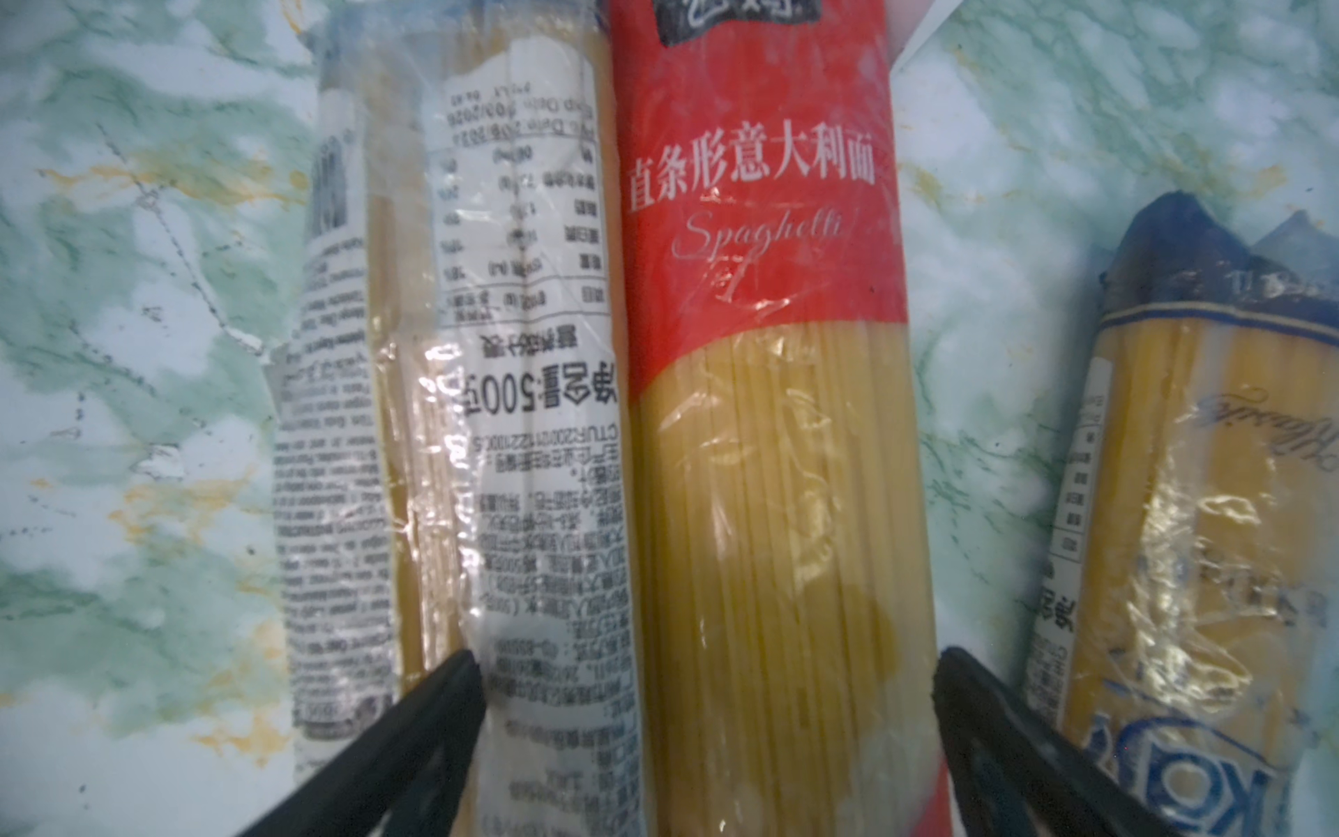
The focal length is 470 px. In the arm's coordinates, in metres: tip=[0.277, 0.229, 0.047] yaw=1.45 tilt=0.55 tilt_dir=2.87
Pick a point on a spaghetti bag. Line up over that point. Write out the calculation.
Spaghetti bag: at (1188, 588)
Going straight down, the gripper lands at: (697, 661)
Gap right in the picture ≈ 0.115 m
Gap up in the picture ≈ 0.011 m
Picture right, in the arm's axes = (cos(yaw), sin(yaw)) = (cos(1.45), sin(1.45)) = (0.121, 0.993)
Picture up, in the arm's axes = (-sin(yaw), cos(yaw)) = (-0.993, 0.121)
Move = gap right × picture right + gap up × picture up = 0.115 × (0.121, 0.993) + 0.011 × (-0.993, 0.121) = (0.003, 0.116) m
Target = tip + move = (0.277, 0.229) + (0.003, 0.116) = (0.280, 0.345) m
Length of the move = √(0.003² + 0.116²) = 0.116 m
Lined up already (within 0.02 m)? 0.116 ≥ 0.02, so no
